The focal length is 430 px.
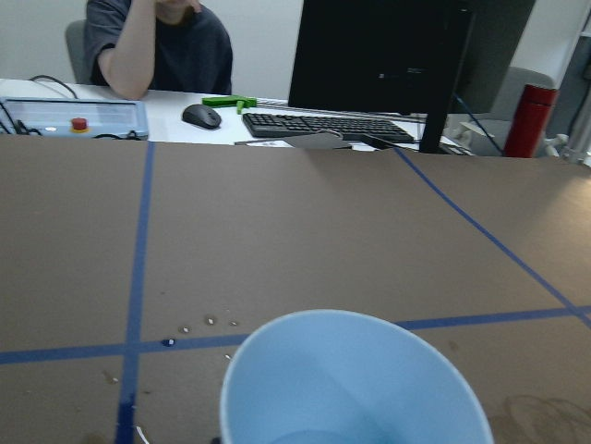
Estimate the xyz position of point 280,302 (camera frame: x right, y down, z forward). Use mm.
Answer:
(-13, 70, 361)

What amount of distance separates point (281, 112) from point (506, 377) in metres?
0.989

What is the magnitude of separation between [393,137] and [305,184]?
1.957ft

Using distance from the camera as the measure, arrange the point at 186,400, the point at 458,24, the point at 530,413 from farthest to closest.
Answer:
the point at 458,24 → the point at 530,413 → the point at 186,400

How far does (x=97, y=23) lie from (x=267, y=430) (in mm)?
1183

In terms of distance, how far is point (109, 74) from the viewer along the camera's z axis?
1.071 metres

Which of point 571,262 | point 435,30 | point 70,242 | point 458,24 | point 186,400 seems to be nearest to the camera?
point 186,400

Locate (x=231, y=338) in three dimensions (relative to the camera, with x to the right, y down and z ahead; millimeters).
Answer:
(-48, 88, 319)

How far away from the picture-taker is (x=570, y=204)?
64.2 centimetres

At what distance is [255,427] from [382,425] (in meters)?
0.061

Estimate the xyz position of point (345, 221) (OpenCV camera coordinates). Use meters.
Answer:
(0.059, 0.001, 0.499)

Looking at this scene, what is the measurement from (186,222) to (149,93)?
869 mm

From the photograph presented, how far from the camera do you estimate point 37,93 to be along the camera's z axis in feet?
3.427

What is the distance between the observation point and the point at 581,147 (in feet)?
2.623

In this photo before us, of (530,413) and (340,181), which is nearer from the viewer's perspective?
(530,413)

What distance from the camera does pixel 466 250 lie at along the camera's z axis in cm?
48.1

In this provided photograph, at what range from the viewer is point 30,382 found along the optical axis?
26.3 cm

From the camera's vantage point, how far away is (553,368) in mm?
338

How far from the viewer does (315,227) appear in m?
0.478

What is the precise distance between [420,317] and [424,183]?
30.9 centimetres

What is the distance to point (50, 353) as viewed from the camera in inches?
11.16

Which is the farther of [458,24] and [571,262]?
[458,24]

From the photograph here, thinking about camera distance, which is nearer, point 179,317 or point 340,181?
point 179,317
